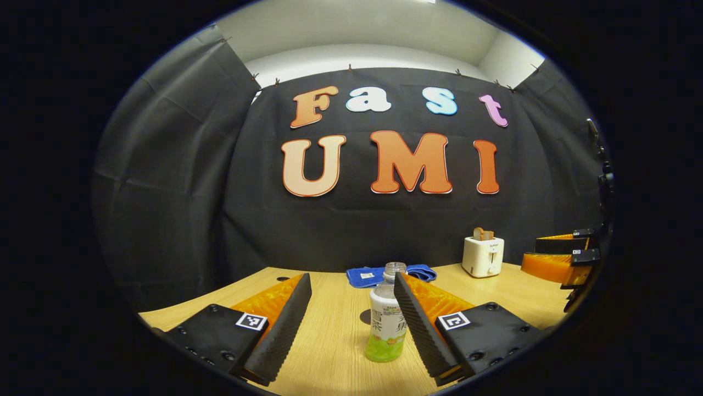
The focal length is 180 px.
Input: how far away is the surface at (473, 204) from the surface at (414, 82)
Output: 83.9 centimetres
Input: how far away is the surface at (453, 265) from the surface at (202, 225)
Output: 112.7 centimetres
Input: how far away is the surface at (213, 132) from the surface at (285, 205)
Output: 58.4 centimetres
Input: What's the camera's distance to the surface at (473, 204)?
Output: 66.9 centimetres
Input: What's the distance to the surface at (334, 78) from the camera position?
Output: 81.3 centimetres
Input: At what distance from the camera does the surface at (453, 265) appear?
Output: 66.2 centimetres
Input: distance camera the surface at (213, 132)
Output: 60.2 centimetres
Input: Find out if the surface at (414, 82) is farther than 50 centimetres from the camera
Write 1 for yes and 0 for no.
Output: 1
